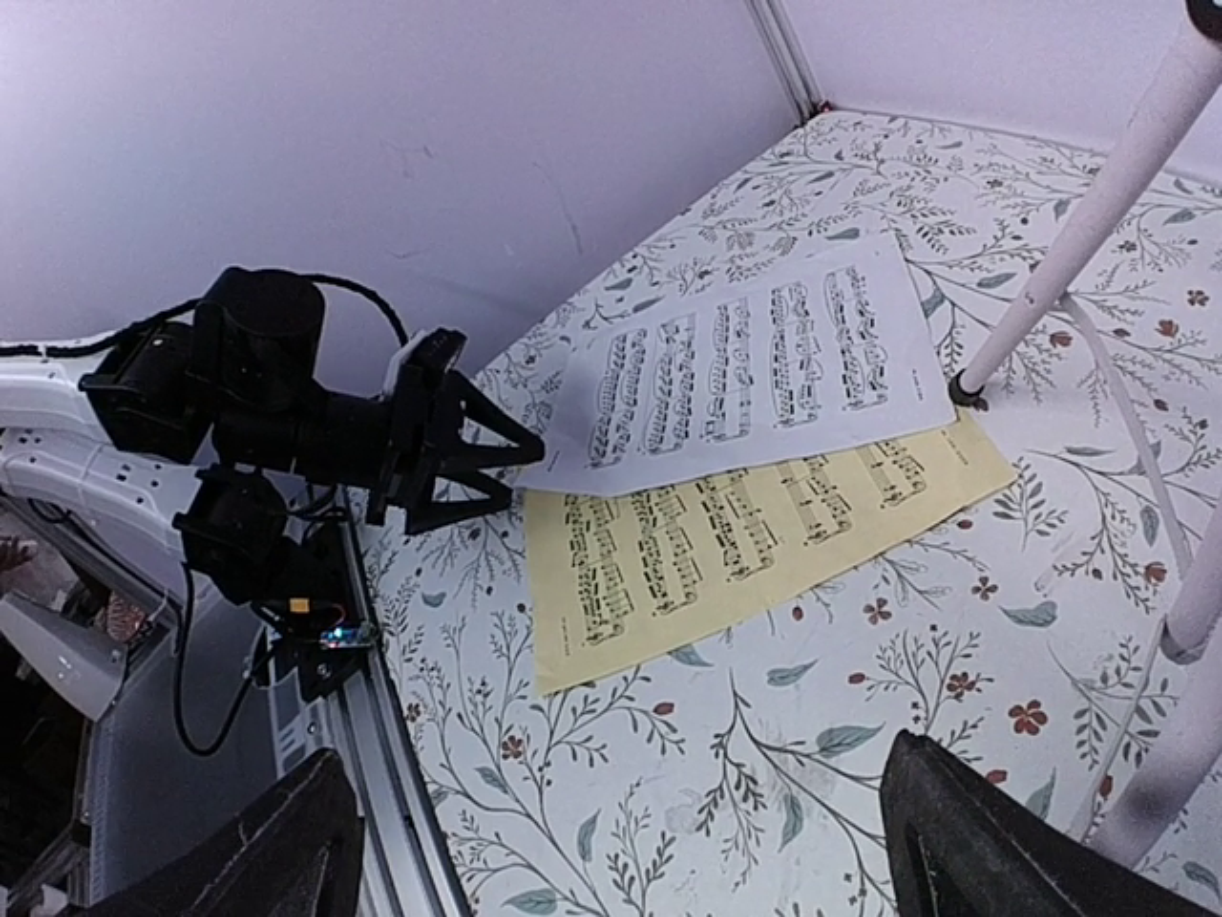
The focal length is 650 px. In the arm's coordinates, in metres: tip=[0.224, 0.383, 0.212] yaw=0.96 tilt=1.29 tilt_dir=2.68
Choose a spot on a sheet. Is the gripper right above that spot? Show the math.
Sheet: at (638, 574)
Going straight down, the gripper lands at: (851, 889)
Gap right in the picture ~ -0.090 m
Gap up in the picture ~ 0.200 m
Picture right, in the arm's axes = (cos(yaw), sin(yaw)) = (cos(0.96), sin(0.96)) = (0.574, 0.819)
Picture up, in the arm's axes = (-sin(yaw), cos(yaw)) = (-0.819, 0.574)
Move = gap right * picture right + gap up * picture up = -0.090 * (0.574, 0.819) + 0.200 * (-0.819, 0.574) = (-0.215, 0.041) m
Goal = tip + move = (0.224, 0.383) + (-0.215, 0.041) = (0.009, 0.424) m
Length of the move = sqrt((-0.215)**2 + 0.041**2) = 0.219 m
Lined up (within 0.02 m)? 0.219 >= 0.02, so no
